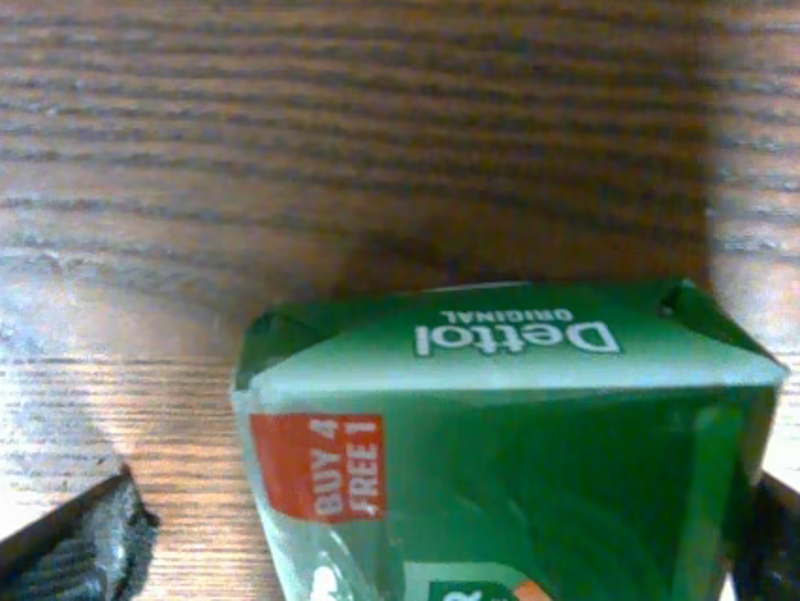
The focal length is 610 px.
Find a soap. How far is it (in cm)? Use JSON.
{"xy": [507, 430], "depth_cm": 5.7}
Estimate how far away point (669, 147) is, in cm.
7.4
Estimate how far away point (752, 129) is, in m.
0.07
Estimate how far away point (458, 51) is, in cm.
7.0
